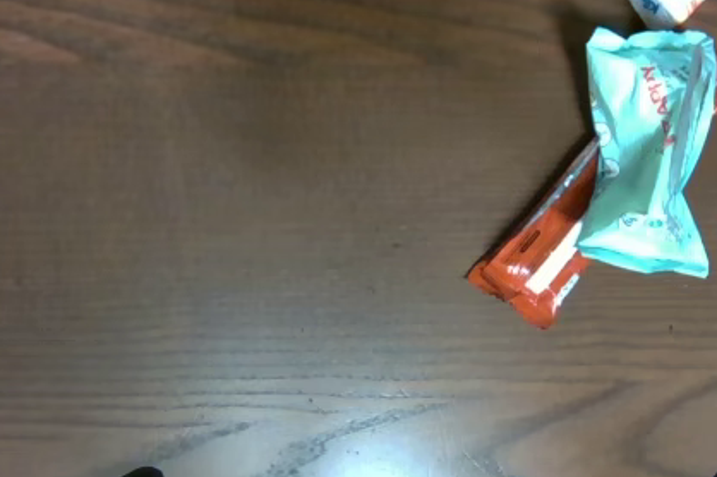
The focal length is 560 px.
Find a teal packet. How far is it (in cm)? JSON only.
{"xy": [654, 69], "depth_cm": 26.0}
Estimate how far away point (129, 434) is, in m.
0.28
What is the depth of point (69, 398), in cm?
27.4
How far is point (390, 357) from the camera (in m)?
0.30
